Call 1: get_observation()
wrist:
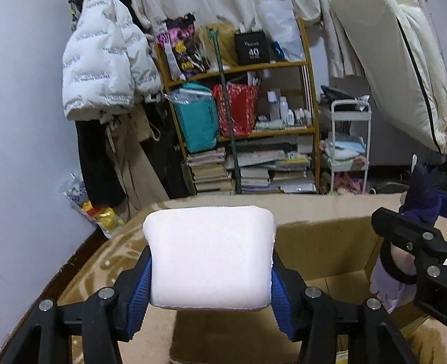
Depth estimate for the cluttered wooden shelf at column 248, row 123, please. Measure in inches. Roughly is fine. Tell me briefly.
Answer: Close to 40in.
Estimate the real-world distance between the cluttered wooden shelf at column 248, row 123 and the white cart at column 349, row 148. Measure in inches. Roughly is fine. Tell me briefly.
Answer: 20in
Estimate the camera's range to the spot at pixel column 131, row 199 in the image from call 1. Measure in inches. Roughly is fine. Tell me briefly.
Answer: Looks like 43in.
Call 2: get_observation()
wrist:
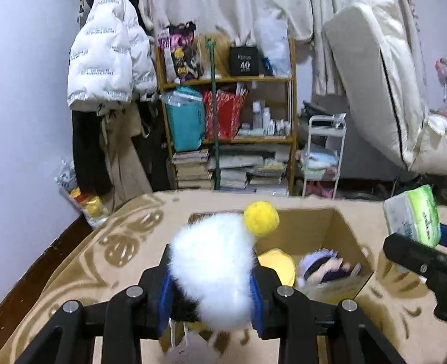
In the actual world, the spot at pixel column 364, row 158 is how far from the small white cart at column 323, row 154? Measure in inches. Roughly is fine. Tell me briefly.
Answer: Around 23in.
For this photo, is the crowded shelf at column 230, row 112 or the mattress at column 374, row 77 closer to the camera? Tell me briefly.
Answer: The mattress sits closer.
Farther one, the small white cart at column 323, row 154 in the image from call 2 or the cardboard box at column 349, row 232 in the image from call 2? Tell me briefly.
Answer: My answer is the small white cart.
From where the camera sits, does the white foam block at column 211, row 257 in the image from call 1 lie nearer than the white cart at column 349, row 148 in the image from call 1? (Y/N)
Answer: Y
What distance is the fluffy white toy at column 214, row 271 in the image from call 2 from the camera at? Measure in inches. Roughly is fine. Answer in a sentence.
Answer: The fluffy white toy at column 214, row 271 in the image from call 2 sits about 3in away.
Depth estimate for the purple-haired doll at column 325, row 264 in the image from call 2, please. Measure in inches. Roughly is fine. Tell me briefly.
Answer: It's roughly 11in from the lens.
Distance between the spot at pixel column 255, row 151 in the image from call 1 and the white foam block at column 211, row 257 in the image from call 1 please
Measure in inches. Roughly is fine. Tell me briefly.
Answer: 42in
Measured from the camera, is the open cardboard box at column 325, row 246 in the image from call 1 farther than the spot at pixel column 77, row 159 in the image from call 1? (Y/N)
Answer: N
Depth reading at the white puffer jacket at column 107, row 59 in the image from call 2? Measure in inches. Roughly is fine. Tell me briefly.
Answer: It's roughly 27in from the lens.
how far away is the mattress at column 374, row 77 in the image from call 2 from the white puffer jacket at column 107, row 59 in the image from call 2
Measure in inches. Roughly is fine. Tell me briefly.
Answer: ~43in
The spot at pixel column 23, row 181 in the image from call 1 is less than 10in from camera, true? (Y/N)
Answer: N
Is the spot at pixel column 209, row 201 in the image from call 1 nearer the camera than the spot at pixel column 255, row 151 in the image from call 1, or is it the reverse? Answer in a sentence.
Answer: The spot at pixel column 209, row 201 in the image from call 1 is closest.
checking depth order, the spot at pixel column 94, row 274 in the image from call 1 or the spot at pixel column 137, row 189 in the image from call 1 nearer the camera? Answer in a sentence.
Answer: The spot at pixel column 94, row 274 in the image from call 1 is in front.
